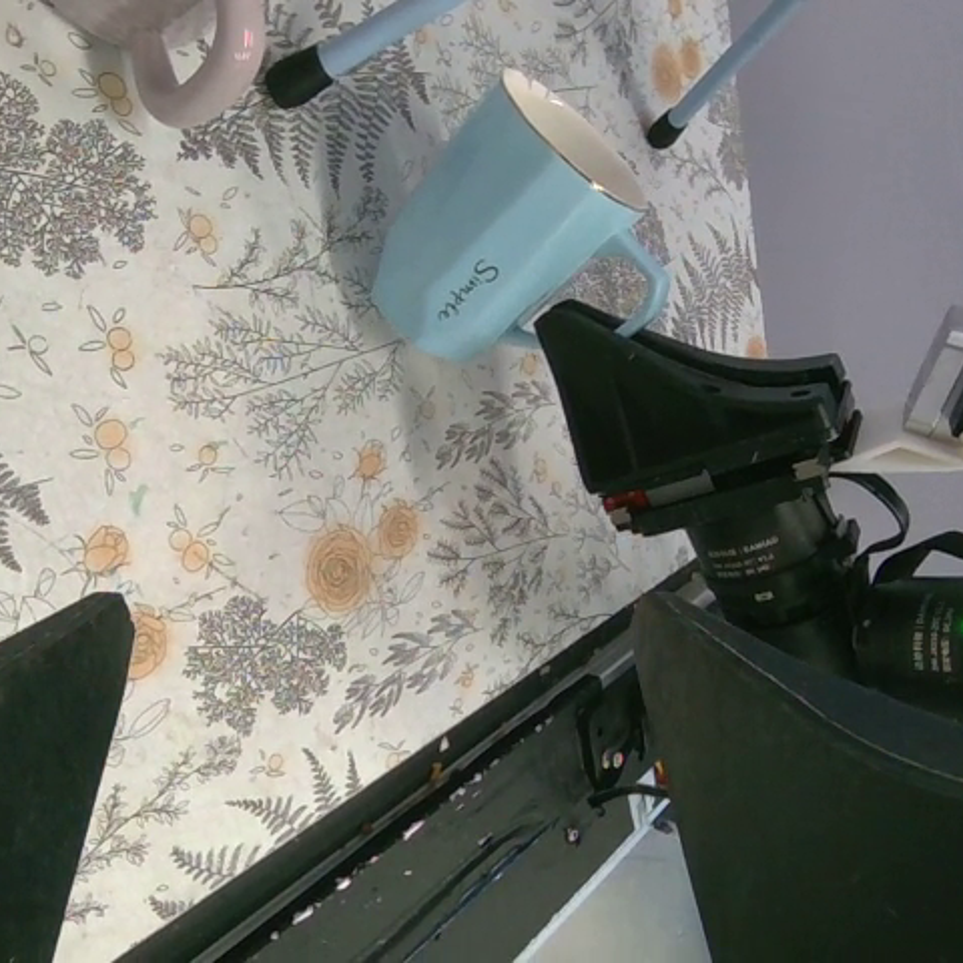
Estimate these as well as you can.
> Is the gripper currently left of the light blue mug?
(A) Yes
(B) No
A
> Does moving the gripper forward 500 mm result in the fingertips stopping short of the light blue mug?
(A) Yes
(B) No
B
